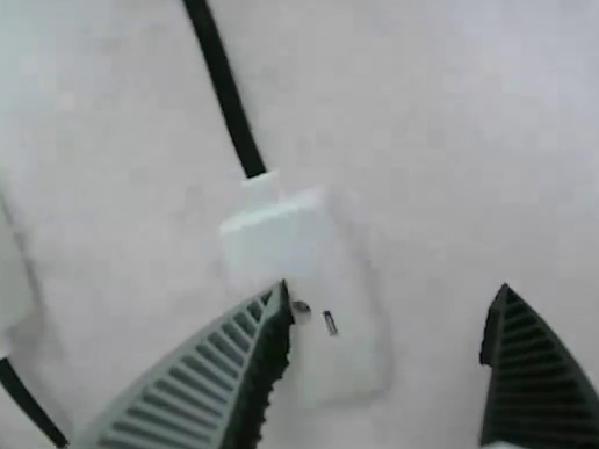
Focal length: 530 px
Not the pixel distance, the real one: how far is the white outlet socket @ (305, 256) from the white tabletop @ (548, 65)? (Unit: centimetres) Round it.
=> 7 cm
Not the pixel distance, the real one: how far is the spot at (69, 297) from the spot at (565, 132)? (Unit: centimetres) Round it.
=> 13 cm
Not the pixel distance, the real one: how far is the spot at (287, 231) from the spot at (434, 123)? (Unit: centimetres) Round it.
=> 4 cm
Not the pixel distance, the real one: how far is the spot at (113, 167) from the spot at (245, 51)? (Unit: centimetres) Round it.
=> 4 cm
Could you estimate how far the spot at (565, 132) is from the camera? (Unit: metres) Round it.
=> 0.12 m
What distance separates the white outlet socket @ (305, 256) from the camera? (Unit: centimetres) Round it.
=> 14 cm
